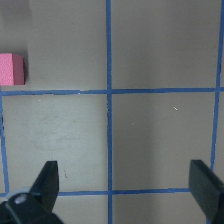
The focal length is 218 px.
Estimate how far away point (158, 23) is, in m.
0.458
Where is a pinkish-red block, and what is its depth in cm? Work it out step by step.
Pixel: (2, 69)
Opposite edges: (2, 53), (2, 85)
Apparent size = 85 − 53 = 32 px
Actual size ≈ 5.9 cm
Distance = focal length × actual size ÷ apparent size = 218 × 5.9 ÷ 32 = 40.2 cm
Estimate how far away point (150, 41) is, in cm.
46.4
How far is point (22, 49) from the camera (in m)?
0.459
